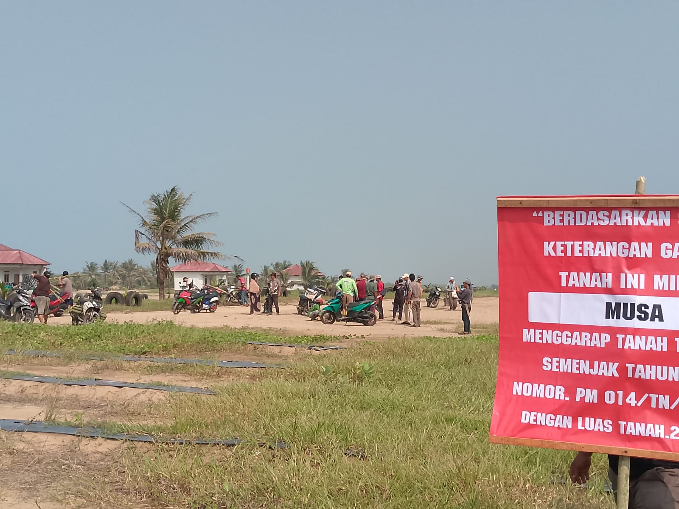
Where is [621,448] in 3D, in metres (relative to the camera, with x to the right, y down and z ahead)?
(1.28, 0.88, 2.72)

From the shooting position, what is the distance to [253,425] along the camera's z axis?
5387 millimetres

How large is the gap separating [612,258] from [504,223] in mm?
532

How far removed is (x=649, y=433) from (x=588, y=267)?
790mm

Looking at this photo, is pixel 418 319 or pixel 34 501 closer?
pixel 34 501

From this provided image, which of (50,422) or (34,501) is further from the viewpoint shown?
(50,422)

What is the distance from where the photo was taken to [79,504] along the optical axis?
411cm

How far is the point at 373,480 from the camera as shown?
4.12m

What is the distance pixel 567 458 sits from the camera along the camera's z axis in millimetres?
4703

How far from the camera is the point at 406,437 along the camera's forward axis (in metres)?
5.01

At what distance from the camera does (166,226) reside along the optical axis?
119ft

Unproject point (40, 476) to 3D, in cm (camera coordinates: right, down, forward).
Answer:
(-234, 174, 471)

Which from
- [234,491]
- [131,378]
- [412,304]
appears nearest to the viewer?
[234,491]

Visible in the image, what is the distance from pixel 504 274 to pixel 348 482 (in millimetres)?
1984

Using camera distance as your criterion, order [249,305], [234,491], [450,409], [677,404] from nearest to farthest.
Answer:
[677,404] → [234,491] → [450,409] → [249,305]

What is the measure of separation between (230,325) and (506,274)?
53.9ft

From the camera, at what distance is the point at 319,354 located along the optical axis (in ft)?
35.0

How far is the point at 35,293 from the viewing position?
17859 mm

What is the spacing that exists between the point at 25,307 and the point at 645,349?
19323mm

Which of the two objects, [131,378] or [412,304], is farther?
[412,304]

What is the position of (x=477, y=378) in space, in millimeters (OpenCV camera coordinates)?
(1768, 1589, 7727)

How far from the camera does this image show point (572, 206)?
293 centimetres

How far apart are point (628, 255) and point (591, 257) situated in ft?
0.53
